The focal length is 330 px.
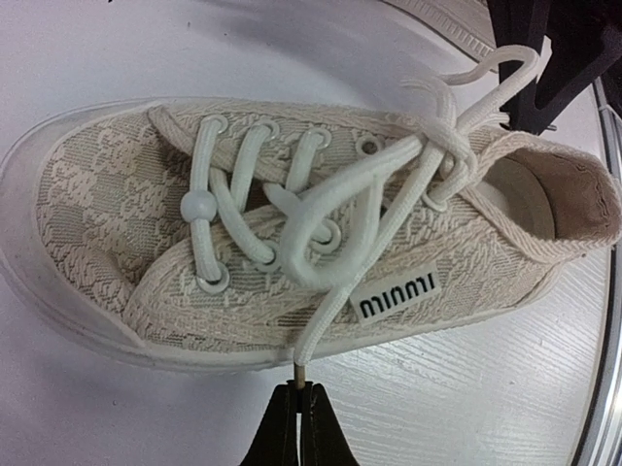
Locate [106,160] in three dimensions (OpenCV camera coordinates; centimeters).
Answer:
(-6.3, -2.1, 9.2)

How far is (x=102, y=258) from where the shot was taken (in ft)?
0.276

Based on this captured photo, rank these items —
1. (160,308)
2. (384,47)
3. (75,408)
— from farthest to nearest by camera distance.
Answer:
(384,47), (75,408), (160,308)

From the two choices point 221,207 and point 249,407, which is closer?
point 221,207

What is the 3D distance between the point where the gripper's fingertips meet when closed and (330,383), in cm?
4.2

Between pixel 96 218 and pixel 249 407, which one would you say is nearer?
pixel 96 218

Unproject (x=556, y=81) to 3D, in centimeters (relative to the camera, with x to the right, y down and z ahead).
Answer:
(11.6, -6.7, 11.1)

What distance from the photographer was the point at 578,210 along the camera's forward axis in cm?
10.9

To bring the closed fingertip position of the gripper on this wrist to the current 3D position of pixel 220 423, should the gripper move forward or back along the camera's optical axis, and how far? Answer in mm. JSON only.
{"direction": "forward", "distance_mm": 23}

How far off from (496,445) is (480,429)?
2.0cm

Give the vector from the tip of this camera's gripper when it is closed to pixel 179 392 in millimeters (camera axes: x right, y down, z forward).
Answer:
(-50, 15, 23)

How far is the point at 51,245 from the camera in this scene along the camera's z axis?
0.249 feet

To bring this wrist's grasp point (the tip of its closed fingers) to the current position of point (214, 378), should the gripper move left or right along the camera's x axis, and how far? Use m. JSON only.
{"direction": "left", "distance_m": 0.036}

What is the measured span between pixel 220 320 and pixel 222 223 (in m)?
0.026

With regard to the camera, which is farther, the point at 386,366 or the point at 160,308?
the point at 386,366

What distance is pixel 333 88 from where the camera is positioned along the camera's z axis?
0.172 meters

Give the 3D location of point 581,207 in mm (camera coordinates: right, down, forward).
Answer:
(119, -8, 106)

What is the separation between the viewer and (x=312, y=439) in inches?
2.52

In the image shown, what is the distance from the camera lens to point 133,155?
0.318 feet

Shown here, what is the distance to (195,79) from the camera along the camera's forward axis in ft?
0.509

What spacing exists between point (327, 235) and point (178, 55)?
5.59 inches

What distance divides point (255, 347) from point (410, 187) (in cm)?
5.9

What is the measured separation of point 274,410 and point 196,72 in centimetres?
16.0

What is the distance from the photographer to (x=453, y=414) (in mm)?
139

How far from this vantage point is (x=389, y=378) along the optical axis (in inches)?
5.40

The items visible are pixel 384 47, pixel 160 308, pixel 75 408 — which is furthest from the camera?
pixel 384 47

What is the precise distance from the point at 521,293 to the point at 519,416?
4.70 inches
